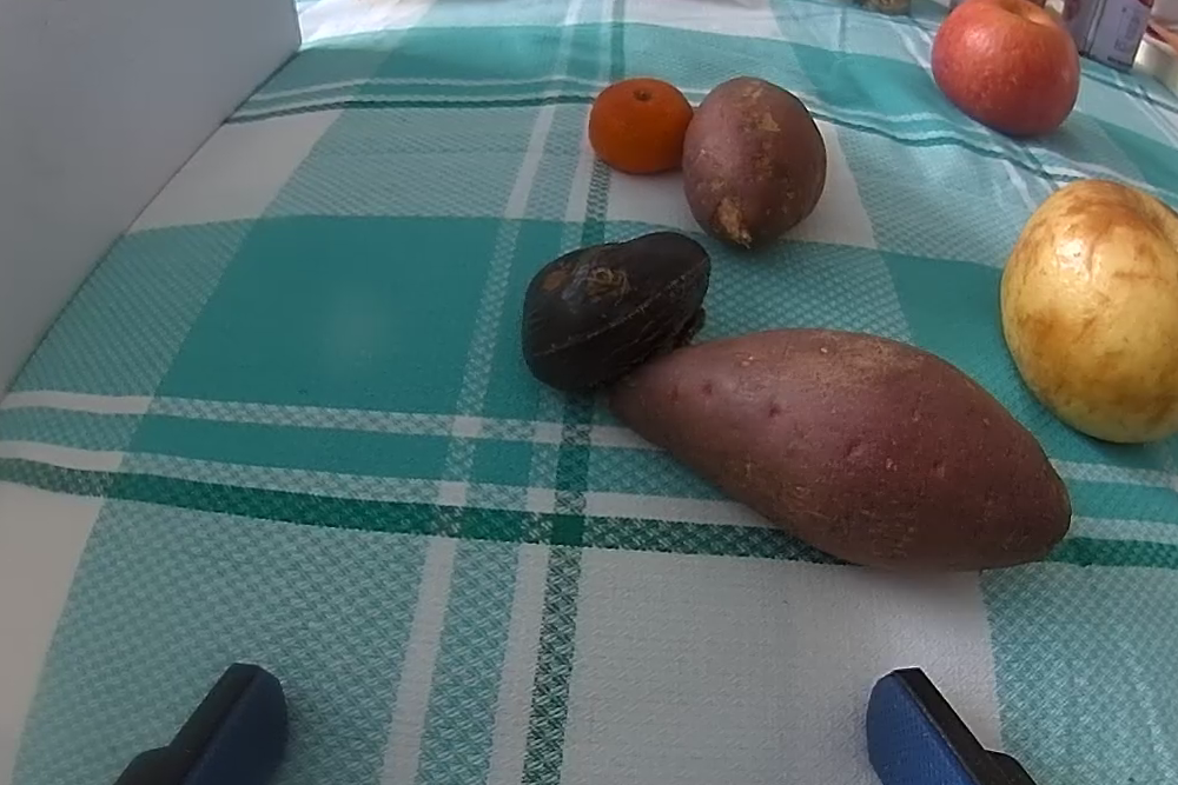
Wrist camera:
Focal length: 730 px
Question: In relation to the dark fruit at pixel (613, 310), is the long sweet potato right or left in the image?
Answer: right

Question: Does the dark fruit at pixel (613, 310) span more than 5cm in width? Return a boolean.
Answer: false

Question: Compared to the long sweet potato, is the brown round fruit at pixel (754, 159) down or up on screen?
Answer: up

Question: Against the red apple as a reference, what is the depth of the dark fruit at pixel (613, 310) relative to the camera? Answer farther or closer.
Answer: closer

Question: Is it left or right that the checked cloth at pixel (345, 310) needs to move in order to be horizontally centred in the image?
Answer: right

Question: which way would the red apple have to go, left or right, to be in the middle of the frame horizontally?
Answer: left

